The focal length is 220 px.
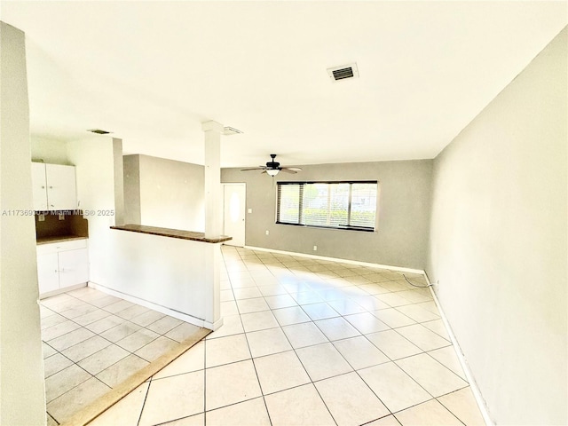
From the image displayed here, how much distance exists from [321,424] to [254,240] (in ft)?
17.1

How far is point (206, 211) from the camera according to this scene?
2.67 meters

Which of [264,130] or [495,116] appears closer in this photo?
[495,116]

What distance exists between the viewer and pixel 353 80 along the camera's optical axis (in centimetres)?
158

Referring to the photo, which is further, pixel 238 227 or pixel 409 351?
pixel 238 227

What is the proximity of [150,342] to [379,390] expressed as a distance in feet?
7.52

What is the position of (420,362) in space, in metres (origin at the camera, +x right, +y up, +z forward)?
(1.33, -1.46, 2.17)

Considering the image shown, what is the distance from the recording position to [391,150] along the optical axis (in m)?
3.92

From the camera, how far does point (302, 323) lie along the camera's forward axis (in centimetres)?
283

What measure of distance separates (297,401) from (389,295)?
2542 millimetres

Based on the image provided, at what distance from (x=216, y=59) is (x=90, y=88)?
126 cm

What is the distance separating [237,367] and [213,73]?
2.45 meters

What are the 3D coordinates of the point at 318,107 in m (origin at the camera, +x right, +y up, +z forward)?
(0.32, 0.99, 2.08)

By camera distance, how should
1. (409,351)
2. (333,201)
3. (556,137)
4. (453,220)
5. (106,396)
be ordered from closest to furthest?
(556,137), (106,396), (409,351), (453,220), (333,201)

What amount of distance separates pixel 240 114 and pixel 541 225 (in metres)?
2.38

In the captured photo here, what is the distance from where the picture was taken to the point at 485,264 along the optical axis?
178 cm

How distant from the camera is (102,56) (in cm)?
138

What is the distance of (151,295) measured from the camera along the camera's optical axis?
312cm

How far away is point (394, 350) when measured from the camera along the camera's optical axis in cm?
235

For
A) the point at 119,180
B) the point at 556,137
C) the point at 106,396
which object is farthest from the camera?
the point at 119,180

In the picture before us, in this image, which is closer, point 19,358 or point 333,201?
point 19,358

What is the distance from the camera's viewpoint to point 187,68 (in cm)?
148

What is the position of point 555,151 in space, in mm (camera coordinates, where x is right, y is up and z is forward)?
(1320, 300, 1081)
